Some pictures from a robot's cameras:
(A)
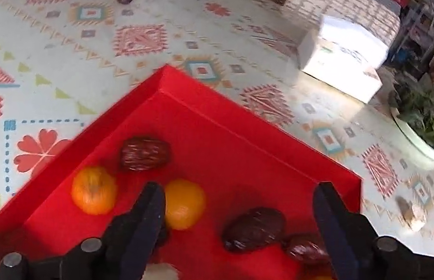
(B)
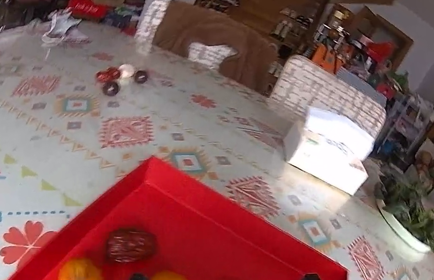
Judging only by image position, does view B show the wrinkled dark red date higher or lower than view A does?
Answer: lower
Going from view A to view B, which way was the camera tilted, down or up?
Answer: up
